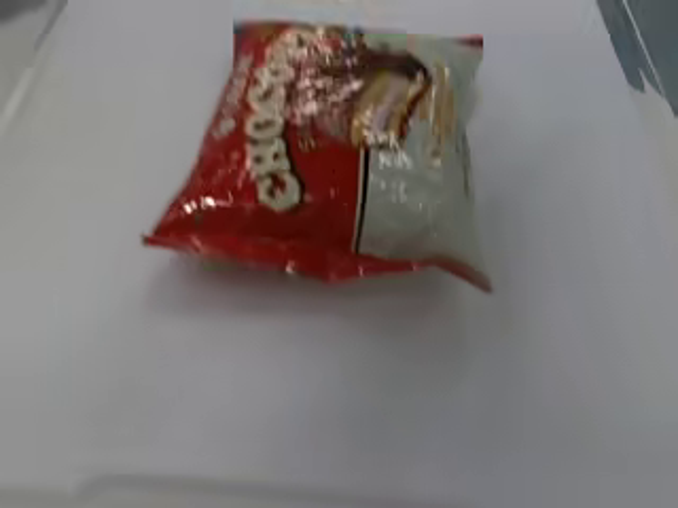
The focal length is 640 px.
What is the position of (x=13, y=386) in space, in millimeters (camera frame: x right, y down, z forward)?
(-154, 62, 304)

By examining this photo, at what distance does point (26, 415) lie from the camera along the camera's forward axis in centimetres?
29.6

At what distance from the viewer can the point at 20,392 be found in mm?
302

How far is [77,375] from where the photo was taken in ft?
1.014

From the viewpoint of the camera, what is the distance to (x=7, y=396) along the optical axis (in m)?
0.301

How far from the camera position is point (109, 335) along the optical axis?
1.060 ft

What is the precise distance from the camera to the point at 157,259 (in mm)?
353

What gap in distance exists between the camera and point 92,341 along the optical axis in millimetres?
320

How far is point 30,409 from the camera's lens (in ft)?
0.977
